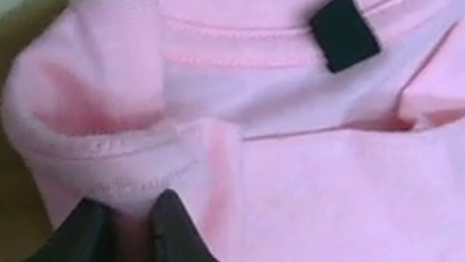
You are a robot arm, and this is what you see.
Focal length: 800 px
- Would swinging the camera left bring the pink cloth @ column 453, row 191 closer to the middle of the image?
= no
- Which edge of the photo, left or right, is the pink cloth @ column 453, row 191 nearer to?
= right
